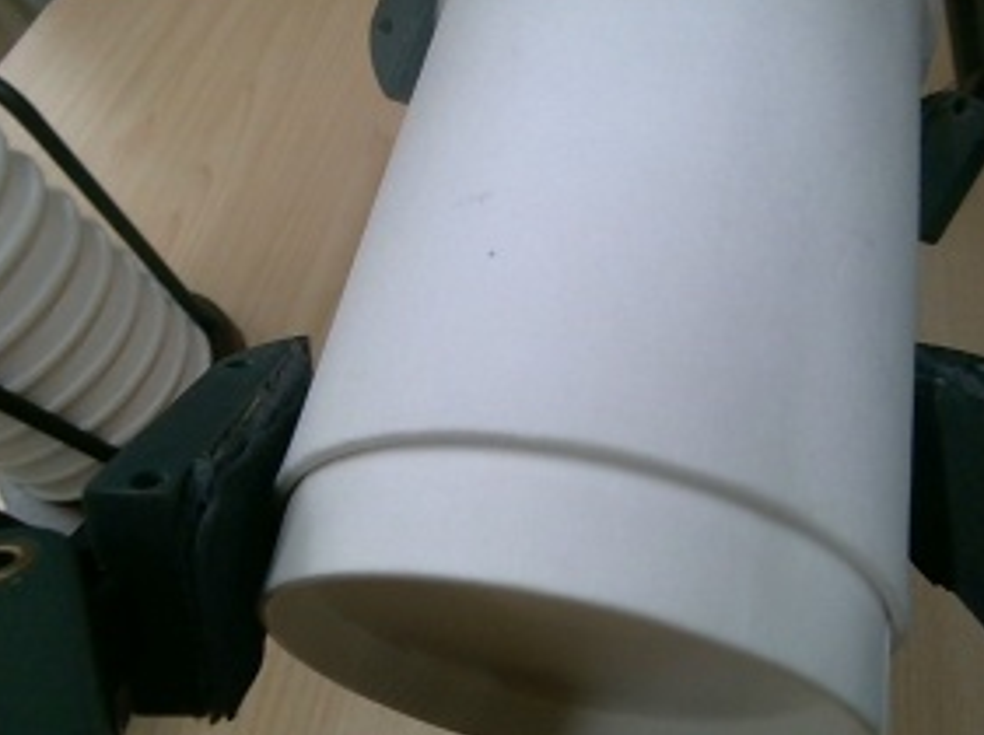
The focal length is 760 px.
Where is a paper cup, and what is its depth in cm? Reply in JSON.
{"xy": [590, 561], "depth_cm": 5.8}
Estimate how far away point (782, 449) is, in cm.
6.4
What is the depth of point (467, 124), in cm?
8.2
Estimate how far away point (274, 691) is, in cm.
22.7
